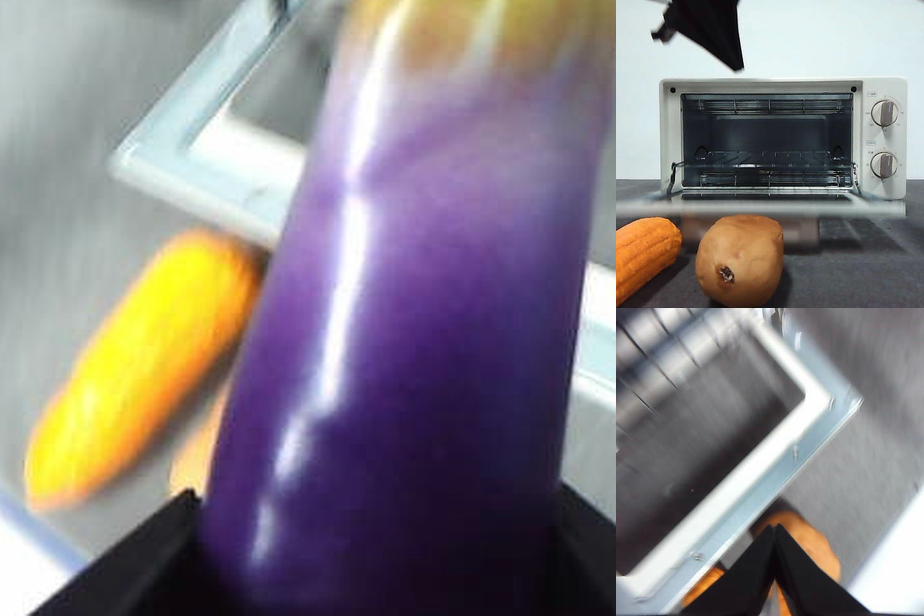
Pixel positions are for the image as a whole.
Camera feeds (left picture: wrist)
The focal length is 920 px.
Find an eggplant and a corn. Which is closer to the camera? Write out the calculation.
Eggplant: pixel (402, 400), depth ~ 9.1 cm
Corn: pixel (135, 369), depth ~ 38.0 cm
Depths: 9.1 < 38.0
Closer: eggplant
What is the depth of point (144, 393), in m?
0.38
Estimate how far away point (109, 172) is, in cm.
49.1
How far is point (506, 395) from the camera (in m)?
0.09
